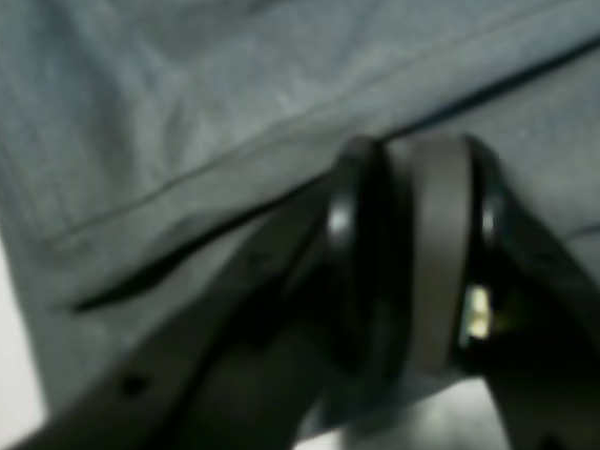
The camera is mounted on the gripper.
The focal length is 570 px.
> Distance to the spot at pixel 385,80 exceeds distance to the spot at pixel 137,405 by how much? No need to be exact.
The spot at pixel 385,80 is more remote from the camera than the spot at pixel 137,405 by 6 centimetres.
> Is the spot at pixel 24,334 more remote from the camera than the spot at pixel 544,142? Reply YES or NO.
YES.
